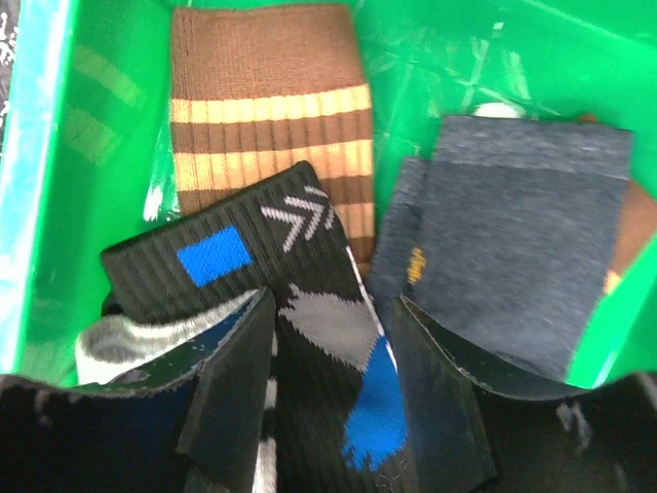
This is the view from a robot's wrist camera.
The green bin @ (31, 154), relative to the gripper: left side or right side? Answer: left
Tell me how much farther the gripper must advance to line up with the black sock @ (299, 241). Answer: approx. 11 millimetres
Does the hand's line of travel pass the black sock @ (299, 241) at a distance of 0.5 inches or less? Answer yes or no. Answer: no
